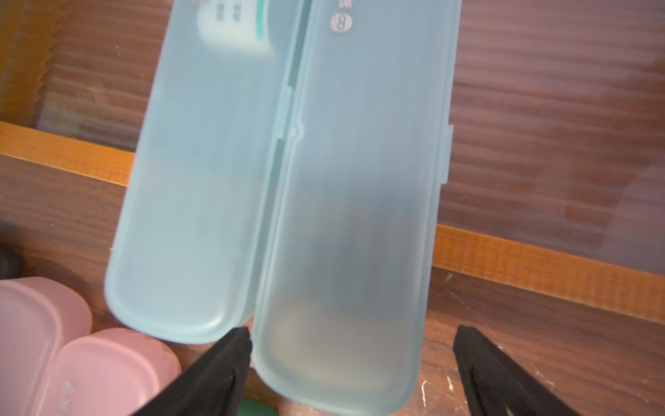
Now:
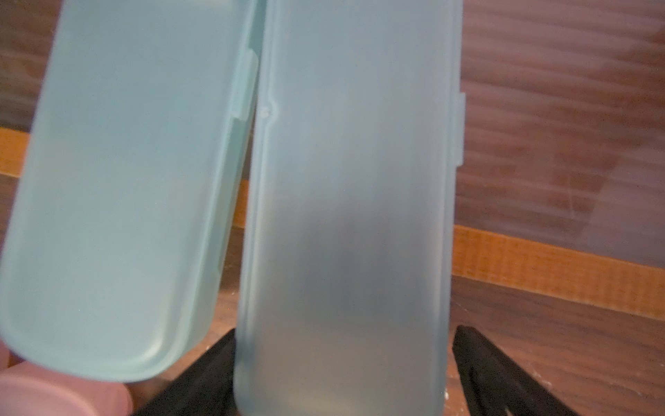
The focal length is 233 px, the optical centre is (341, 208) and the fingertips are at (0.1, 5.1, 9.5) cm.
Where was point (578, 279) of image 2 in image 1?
[569, 279]
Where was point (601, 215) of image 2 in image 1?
[598, 224]
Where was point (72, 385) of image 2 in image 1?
[139, 349]
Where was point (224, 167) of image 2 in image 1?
[268, 177]
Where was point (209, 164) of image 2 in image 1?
[258, 174]
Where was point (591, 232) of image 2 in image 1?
[589, 240]
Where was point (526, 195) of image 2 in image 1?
[531, 205]
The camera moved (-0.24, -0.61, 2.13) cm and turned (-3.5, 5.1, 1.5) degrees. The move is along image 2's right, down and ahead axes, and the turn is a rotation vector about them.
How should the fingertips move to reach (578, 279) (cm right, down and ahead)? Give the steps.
Match in image 1: (569, 279)
Lens distortion: small
Corrected for the turn = (569, 279) rotated by (3.5, -5.1, -1.5) degrees = (530, 254)
Disparity in x = 530 - 578 = -48 px
Pixels from centre = 530 - 341 = 189 px
Depth = (focal length * move right - pixels from centre * move ahead) / disparity = (233 * (-0.24) - 189 * 2.13) / (-48) = (-55.92 - 402.57) / (-48) = -458.49 / (-48) = 9.6 cm
Right of the camera ≈ 9.7 cm
Down from the camera ≈ 2.7 cm
Offset = (right, down, depth) - fingertips = (9.7, 2.7, 9.6) - (0.1, 5.1, 9.5) = (9.6, -2.4, 0.1) cm
Between the fingers? no
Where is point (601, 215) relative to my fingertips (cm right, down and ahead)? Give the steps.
Match in image 1: (598, 224)
Lens distortion: small
Corrected for the turn = (598, 224) rotated by (3.5, -5.1, -1.5) degrees = (556, 203)
Disparity in x = 556 - 601 = -45 px
Pixels from centre = 556 - 341 = 215 px
Depth = (focal length * move right - pixels from centre * move ahead) / disparity = (233 * (-0.24) - 215 * 2.13) / (-45) = (-55.92 - 457.95) / (-45) = -513.87 / (-45) = 11.4 cm
Right of the camera = (x - centre x) * depth / focal length = (601 - 341) * 11.4 / 233 = 12.7 cm
Down from the camera = (y - centre y) * depth / focal length = (215 - 208) * 11.4 / 233 = 0.3 cm
Offset = (right, down, depth) - fingertips = (12.7, 0.3, 11.4) - (0.1, 5.1, 9.5) = (12.6, -4.8, 1.9) cm
Between the fingers? no
